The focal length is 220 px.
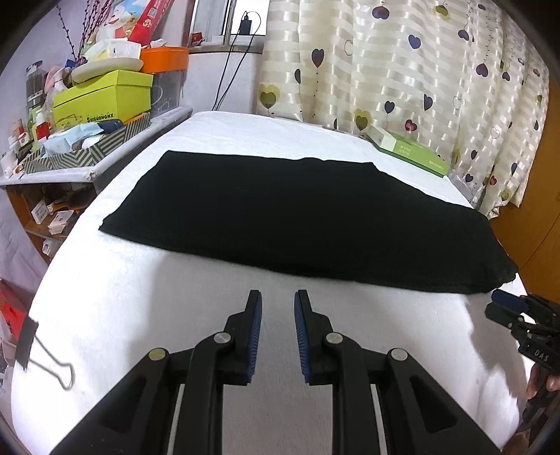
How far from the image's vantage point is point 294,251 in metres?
0.17

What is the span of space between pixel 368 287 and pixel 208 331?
130 millimetres

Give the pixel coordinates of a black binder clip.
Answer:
(26,343)

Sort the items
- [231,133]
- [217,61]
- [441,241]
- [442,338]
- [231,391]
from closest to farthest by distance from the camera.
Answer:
1. [231,391]
2. [442,338]
3. [441,241]
4. [231,133]
5. [217,61]

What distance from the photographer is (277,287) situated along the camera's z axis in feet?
0.51

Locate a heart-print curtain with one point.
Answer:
(420,70)

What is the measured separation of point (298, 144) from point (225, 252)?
29.3cm

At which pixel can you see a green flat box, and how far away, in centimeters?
(410, 151), 45.0 centimeters

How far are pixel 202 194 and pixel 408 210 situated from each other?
259 mm

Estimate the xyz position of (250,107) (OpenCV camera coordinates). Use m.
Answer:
(-0.087, -0.439, 0.610)

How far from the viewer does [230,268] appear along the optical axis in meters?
0.16

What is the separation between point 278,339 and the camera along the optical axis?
12.7 cm

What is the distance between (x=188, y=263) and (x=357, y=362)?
136 mm

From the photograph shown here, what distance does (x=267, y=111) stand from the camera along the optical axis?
0.53 m

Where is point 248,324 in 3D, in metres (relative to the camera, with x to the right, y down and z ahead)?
(-0.012, 0.036, 0.086)

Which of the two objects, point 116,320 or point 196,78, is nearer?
point 116,320

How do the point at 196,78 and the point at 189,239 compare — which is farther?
the point at 196,78

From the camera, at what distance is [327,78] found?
1.497ft

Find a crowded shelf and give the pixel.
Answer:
[105,105]

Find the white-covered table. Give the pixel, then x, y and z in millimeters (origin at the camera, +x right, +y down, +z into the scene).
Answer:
[140,315], at (-92, 51, 118)

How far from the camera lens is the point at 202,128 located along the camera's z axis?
0.37 meters

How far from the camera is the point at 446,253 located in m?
0.20
